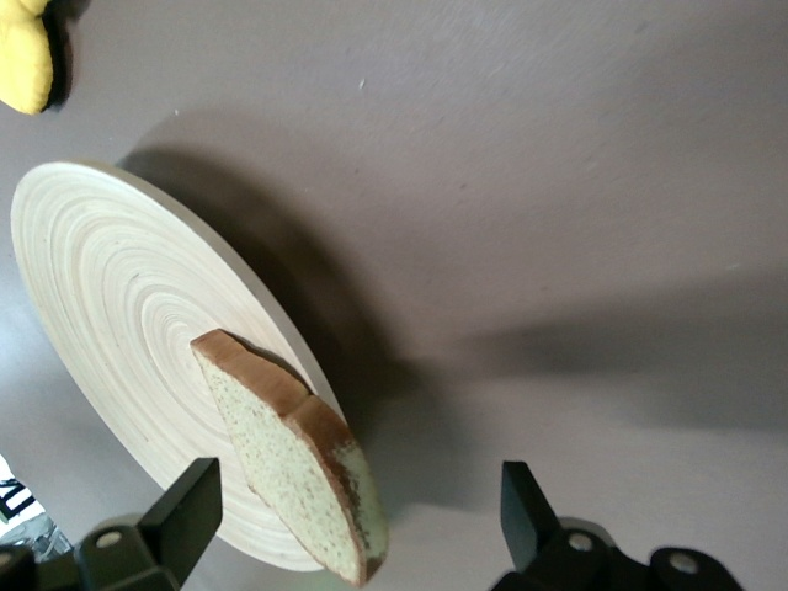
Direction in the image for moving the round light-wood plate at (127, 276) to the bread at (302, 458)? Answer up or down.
down
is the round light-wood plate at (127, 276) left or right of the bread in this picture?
left
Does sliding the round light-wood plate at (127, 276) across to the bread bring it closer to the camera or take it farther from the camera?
closer
